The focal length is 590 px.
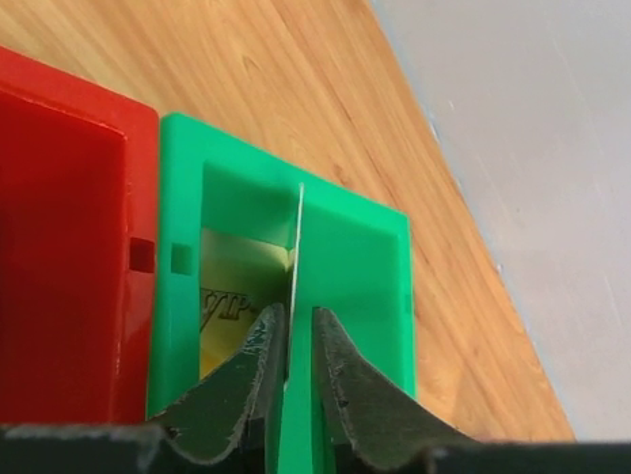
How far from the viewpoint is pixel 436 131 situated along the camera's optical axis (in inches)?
18.21

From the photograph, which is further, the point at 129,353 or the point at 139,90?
the point at 139,90

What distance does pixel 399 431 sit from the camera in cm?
7.5

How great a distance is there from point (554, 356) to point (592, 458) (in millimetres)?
625

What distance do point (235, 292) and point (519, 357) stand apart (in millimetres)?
429

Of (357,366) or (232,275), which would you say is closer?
(357,366)

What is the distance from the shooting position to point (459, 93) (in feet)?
1.42

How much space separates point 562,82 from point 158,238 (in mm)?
353

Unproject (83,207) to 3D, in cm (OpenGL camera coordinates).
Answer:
(-5.2, 0.7, -12.9)

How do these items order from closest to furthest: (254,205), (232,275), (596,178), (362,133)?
(254,205) < (232,275) < (362,133) < (596,178)

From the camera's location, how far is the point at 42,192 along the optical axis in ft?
0.45

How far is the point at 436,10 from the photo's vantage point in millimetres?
396

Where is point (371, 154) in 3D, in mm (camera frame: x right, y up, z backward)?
(35, 53, -378)

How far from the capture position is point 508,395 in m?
0.52

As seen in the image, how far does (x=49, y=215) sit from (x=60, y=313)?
0.079ft

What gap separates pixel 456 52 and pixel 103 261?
0.35 m

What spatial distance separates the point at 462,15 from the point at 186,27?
211mm

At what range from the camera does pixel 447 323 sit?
17.18 inches

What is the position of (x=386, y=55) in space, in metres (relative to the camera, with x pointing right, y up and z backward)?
(0.049, 0.127, -0.414)

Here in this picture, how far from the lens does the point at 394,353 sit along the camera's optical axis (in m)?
0.21

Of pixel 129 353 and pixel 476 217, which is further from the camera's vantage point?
pixel 476 217

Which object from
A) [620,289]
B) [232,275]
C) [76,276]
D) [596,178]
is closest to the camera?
[76,276]

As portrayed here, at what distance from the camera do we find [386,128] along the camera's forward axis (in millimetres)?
400
